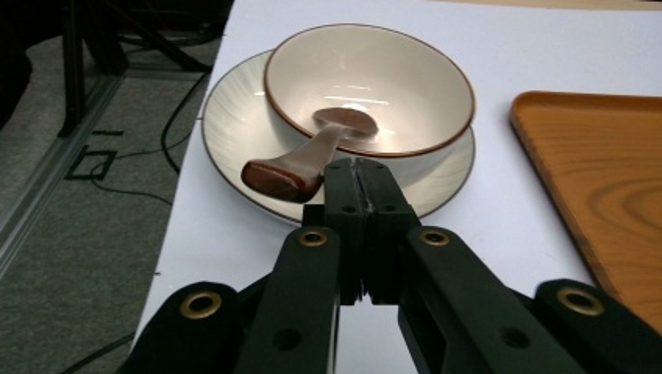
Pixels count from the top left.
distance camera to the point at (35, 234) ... 86.9 cm
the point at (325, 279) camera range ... 6.2 cm
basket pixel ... basket not visible
